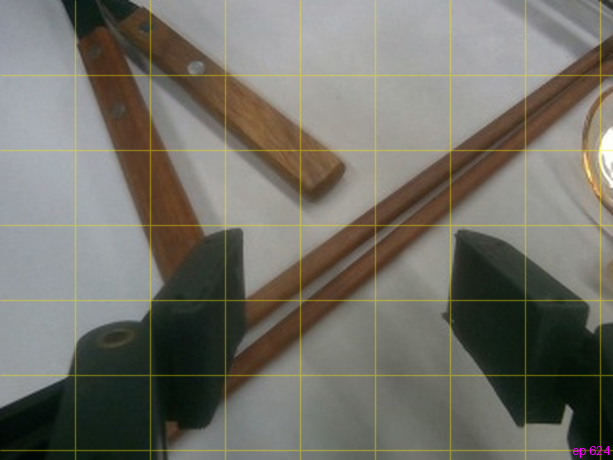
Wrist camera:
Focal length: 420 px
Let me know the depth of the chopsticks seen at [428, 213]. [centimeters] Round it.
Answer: 13
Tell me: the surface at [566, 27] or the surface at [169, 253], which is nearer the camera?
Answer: surface at [169, 253]
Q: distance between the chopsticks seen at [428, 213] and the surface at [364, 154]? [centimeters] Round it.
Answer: 3
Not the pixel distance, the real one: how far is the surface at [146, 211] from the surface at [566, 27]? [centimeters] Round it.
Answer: 16
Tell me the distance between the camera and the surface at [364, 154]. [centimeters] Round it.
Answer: 14
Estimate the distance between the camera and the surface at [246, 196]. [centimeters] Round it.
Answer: 14
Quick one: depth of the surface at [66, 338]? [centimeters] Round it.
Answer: 12
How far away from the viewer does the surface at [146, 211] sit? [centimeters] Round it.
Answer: 13
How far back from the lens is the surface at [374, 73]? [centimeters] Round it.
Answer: 15
